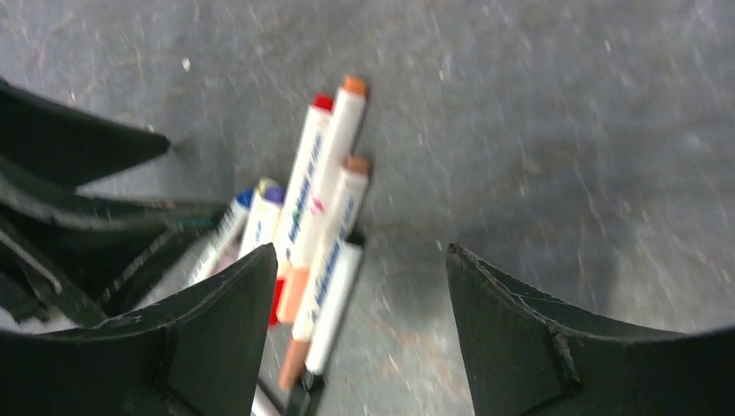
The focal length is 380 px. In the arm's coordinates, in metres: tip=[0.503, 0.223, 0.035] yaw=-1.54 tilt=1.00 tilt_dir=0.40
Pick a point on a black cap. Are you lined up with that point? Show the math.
Black cap: at (307, 390)
Spot straight below the gripper: (387, 246)
Offset right in the image: about -0.048 m
Offset up in the image: about -0.077 m
Image right, in the arm's axes = (cos(yaw), sin(yaw)) = (cos(-1.54), sin(-1.54)) = (0.031, -1.000)
Image up, in the arm's axes = (-sin(yaw), cos(yaw)) = (1.000, 0.031)
Move = offset right * image right + offset up * image up = -0.048 * (0.031, -1.000) + (-0.077) * (1.000, 0.031) = (-0.078, 0.046) m
New position = tip + move = (0.503, 0.223) + (-0.078, 0.046) = (0.425, 0.269) m
Distance to move = sqrt((-0.078)^2 + 0.046^2) = 0.091 m
Lined up (within 0.02 m)? 0.091 >= 0.02, so no
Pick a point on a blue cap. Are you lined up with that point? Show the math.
Blue cap: at (243, 197)
Spot straight below the gripper: (387, 246)
Offset right in the image: about -0.084 m
Offset up in the image: about 0.025 m
Image right, in the arm's axes = (cos(yaw), sin(yaw)) = (cos(-1.54), sin(-1.54)) = (0.031, -1.000)
Image up, in the arm's axes = (-sin(yaw), cos(yaw)) = (1.000, 0.031)
Move = offset right * image right + offset up * image up = -0.084 * (0.031, -1.000) + 0.025 * (1.000, 0.031) = (0.022, 0.085) m
New position = tip + move = (0.503, 0.223) + (0.022, 0.085) = (0.525, 0.308) m
Distance to move = sqrt(0.022^2 + 0.085^2) = 0.088 m
Lined up (within 0.02 m)? 0.088 >= 0.02, so no
